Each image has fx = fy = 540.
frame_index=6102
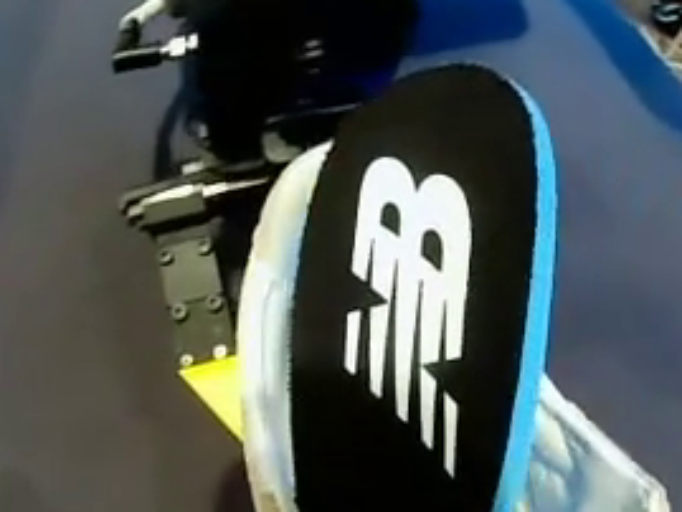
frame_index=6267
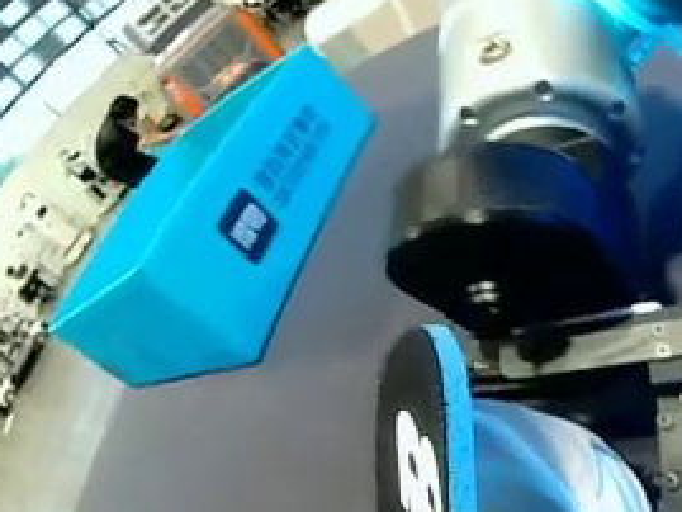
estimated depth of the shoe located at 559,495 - 11.6 centimetres
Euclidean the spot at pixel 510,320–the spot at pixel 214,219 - 34.9 centimetres
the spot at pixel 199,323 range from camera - 44.7 centimetres
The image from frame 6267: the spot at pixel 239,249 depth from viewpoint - 48.5 centimetres
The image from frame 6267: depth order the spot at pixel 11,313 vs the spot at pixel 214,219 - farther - the spot at pixel 11,313
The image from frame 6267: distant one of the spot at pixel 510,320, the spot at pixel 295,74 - the spot at pixel 295,74
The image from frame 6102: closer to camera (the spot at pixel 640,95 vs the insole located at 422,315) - the insole located at 422,315
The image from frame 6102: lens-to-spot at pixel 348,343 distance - 11.4 centimetres
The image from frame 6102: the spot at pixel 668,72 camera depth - 37.6 centimetres
